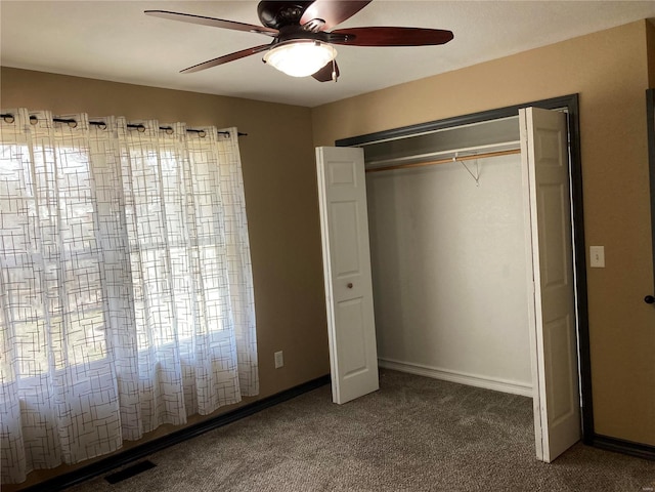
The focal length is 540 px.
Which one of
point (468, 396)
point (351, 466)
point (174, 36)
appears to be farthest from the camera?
point (468, 396)

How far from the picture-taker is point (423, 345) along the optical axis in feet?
15.8

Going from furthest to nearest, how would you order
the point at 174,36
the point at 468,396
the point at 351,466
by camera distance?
1. the point at 468,396
2. the point at 351,466
3. the point at 174,36

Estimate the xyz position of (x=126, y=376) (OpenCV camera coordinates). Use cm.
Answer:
(-123, 80, 334)

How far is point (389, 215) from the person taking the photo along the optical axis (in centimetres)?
494

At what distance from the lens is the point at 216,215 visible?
3826 mm

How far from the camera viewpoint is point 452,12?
2574 millimetres

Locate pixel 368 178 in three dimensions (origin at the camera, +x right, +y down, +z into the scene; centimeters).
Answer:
(38, -62, 504)

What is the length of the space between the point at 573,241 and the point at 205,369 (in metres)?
2.51

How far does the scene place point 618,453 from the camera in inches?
122

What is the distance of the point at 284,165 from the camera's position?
4.46 metres

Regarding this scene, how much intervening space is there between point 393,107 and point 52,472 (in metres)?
3.26

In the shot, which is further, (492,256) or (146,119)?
(492,256)

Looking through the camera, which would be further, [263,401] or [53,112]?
[263,401]

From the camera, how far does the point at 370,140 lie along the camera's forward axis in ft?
13.9

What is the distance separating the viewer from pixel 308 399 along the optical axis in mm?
4363

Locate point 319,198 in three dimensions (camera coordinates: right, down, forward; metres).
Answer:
(-0.06, -0.35, 4.04)

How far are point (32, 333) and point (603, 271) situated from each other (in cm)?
322

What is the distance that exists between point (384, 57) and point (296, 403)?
2.65 meters

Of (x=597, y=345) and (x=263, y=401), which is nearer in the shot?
(x=597, y=345)

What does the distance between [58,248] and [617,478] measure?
326 cm

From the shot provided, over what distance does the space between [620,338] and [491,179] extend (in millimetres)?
1579

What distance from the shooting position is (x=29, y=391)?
9.78ft
